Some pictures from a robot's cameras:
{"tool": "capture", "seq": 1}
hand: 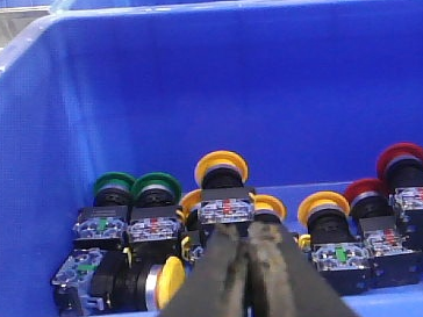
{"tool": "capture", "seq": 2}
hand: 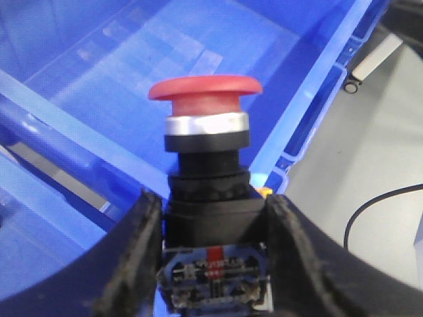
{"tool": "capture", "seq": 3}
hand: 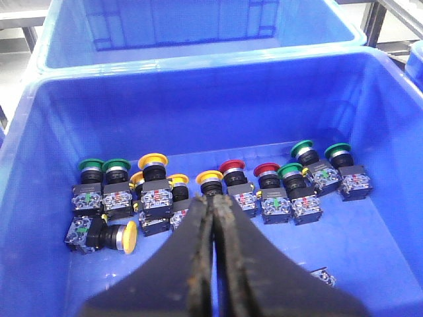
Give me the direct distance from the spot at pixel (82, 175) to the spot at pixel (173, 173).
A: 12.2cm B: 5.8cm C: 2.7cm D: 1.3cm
A: 12.2cm
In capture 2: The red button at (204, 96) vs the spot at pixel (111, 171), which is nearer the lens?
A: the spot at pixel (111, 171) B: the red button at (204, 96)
B: the red button at (204, 96)
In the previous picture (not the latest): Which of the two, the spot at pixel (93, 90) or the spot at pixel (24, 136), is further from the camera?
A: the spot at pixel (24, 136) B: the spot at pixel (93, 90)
B: the spot at pixel (93, 90)
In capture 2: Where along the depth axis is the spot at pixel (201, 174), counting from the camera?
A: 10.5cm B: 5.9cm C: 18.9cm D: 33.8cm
A: 10.5cm
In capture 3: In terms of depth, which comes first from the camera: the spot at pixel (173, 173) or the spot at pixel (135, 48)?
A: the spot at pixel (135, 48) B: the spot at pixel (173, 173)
B: the spot at pixel (173, 173)
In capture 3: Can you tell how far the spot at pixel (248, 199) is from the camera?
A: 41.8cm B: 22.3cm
A: 41.8cm
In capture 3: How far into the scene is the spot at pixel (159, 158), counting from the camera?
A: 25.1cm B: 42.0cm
B: 42.0cm
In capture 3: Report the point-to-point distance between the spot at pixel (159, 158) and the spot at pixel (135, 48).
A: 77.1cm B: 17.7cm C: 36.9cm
C: 36.9cm
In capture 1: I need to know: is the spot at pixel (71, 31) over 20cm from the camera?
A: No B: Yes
B: Yes
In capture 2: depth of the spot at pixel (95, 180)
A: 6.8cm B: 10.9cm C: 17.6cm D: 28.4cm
D: 28.4cm
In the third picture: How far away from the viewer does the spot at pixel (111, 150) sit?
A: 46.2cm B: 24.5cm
A: 46.2cm
